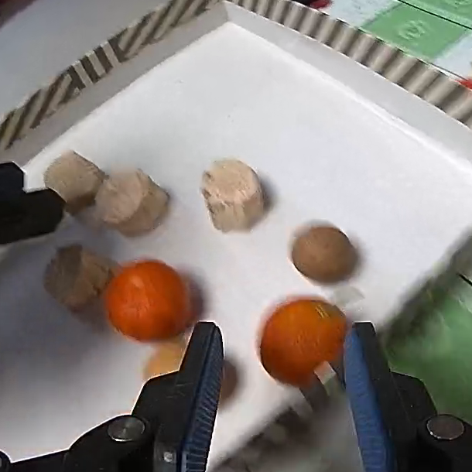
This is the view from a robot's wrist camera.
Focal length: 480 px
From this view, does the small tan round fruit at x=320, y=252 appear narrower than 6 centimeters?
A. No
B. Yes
B. Yes
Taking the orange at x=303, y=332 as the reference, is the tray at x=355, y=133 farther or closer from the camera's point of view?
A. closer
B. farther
B. farther
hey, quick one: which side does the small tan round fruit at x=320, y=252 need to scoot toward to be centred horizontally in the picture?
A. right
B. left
B. left
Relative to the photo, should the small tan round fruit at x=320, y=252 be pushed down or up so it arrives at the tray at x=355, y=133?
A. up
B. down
A. up
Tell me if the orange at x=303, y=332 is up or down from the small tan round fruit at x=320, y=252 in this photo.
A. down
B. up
A. down
